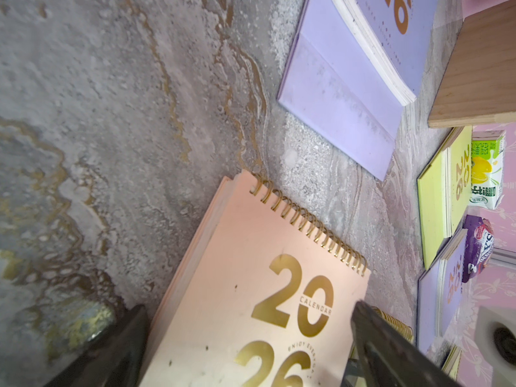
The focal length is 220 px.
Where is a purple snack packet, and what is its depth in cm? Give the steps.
Position in the image: (480, 239)
Opposite edges: (477, 273), (478, 216)
Size in pixels = √((478 - 477)² + (273 - 216)²) = 57 px
True size ≈ 11.9 cm
Distance = focal length × true size / size in pixels = 220 × 11.9 / 57 = 45.9 cm
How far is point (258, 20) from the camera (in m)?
0.117
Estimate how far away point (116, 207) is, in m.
0.087
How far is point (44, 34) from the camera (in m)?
0.070
